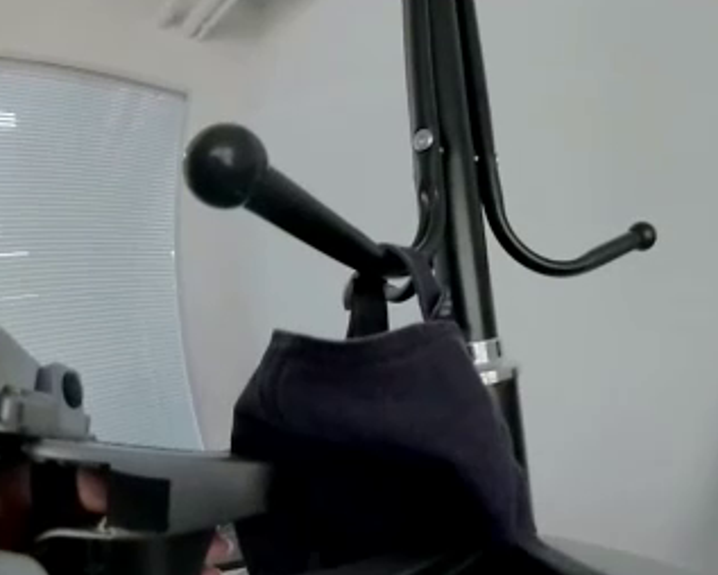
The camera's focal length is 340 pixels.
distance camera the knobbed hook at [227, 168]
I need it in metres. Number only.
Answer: 0.089
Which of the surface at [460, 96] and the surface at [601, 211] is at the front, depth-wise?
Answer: surface at [460, 96]
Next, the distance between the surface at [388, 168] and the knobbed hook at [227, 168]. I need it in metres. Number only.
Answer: 1.089
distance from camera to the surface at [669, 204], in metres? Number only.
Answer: 0.535
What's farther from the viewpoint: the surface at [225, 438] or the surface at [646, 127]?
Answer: surface at [225, 438]
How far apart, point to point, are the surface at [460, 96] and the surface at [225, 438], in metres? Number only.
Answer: 1.617
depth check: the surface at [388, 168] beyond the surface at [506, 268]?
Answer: yes
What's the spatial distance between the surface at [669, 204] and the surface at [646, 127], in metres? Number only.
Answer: 0.194
